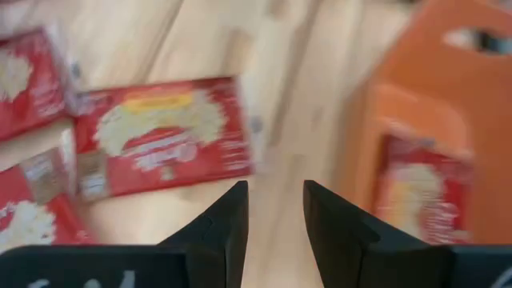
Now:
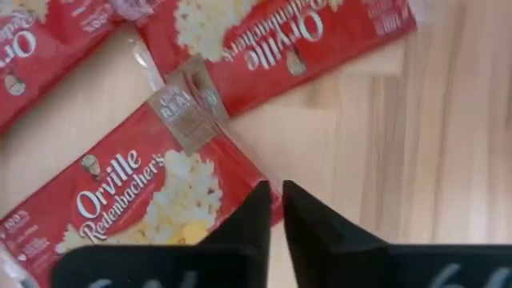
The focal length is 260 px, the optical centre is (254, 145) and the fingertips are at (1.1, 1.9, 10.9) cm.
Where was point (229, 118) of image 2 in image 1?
[108, 195]
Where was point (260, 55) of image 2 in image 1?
[145, 161]
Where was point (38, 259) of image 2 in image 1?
out of view
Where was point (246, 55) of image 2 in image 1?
[135, 158]
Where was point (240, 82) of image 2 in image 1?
[125, 175]
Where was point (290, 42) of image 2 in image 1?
[169, 158]
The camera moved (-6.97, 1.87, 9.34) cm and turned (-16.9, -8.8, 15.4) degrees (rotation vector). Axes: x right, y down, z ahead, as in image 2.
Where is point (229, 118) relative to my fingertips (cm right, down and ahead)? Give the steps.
Match in image 1: (108, 195)
Lens distortion: small
Corrected for the turn = (108, 195) rotated by (16.9, 8.8, -15.4) degrees = (167, 146)
Disparity in x = 167 - 229 = -62 px
Pixels from centre = 167 - 254 = -87 px
Depth = (focal length × move right - pixels from centre × move ahead) / disparity = (260 × (-6.97) - (-87) × 9.34) / (-62) = (-1812.2 - (-812.58)) / (-62) = -999.62 / (-62) = 16.1 cm
Right of the camera = (x - centre x) × depth / focal length = (229 - 254) × 16.1 / 260 = -1.5 cm
Down from the camera = (y - centre y) × depth / focal length = (118 - 145) × 16.1 / 260 = -1.7 cm
From the fingertips = (right, down, depth) - fingertips = (-1.5, -1.7, 16.1) - (1.1, 1.9, 10.9) = (-2.6, -3.6, 5.2) cm
Would closing now pinch that exact spot? no
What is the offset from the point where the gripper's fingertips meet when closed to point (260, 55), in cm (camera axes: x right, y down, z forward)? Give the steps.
Match in image 1: (145, 161)
Lens distortion: small
Corrected for the turn = (145, 161) rotated by (16.9, 8.8, -15.4) degrees = (186, 108)
Disparity in x = 186 - 260 = -74 px
Pixels from centre = 186 - 254 = -68 px
Depth = (focal length × move right - pixels from centre × move ahead) / disparity = (260 × (-6.97) - (-68) × 9.34) / (-74) = (-1812.2 - (-635.12)) / (-74) = -1177.08 / (-74) = 15.9 cm
Right of the camera = (x - centre x) × depth / focal length = (260 - 254) × 15.9 / 260 = 0.4 cm
Down from the camera = (y - centre y) × depth / focal length = (55 - 145) × 15.9 / 260 = -5.5 cm
From the fingertips = (right, down, depth) - fingertips = (0.4, -5.5, 15.9) - (1.1, 1.9, 10.9) = (-0.7, -7.4, 5.0) cm
Would closing now pinch that exact spot? no
